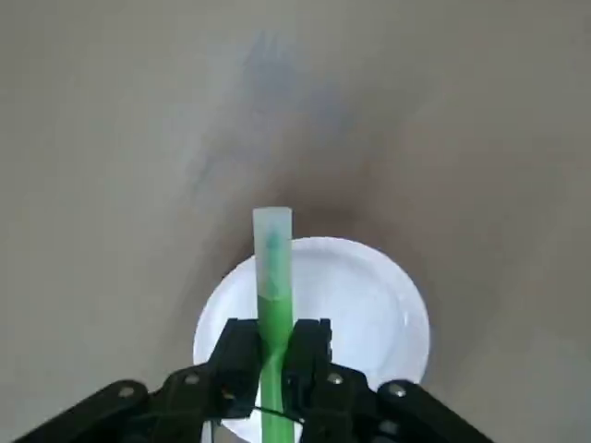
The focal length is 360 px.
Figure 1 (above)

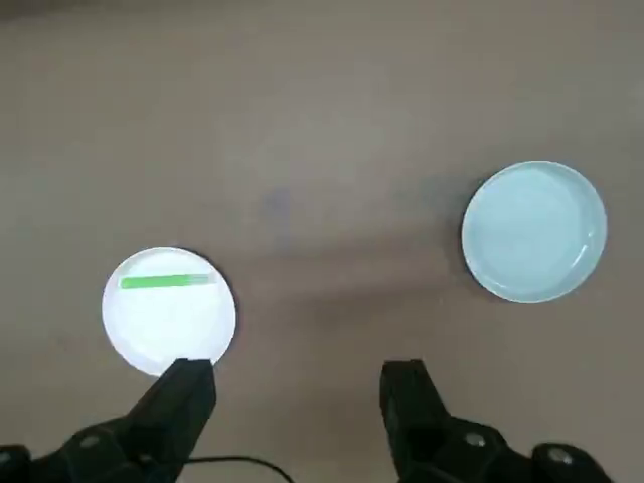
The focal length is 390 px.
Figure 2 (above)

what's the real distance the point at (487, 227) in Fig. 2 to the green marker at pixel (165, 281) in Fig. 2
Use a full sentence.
As the crow flies, the point at (487, 227) in Fig. 2 to the green marker at pixel (165, 281) in Fig. 2 is 0.437m.
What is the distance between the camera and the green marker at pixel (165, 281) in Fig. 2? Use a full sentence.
Seen from the camera, the green marker at pixel (165, 281) in Fig. 2 lies at a depth of 0.530m.
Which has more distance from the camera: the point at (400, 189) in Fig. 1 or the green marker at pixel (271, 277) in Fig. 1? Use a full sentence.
When the green marker at pixel (271, 277) in Fig. 1 and the point at (400, 189) in Fig. 1 are compared by camera distance, the farther is the point at (400, 189) in Fig. 1.
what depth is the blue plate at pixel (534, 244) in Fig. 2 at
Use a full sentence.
Measured from the camera, the blue plate at pixel (534, 244) in Fig. 2 is 0.511m away.
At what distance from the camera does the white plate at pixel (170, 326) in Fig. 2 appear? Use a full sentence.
The camera sees the white plate at pixel (170, 326) in Fig. 2 at a depth of 0.537m.
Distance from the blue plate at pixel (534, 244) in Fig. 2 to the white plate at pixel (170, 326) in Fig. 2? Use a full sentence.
In the real scene, the white plate at pixel (170, 326) in Fig. 2 and the blue plate at pixel (534, 244) in Fig. 2 are separated by 0.505m, point to point.
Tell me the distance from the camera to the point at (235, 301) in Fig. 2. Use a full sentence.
Looking through the camera, the point at (235, 301) in Fig. 2 is about 0.535m away.
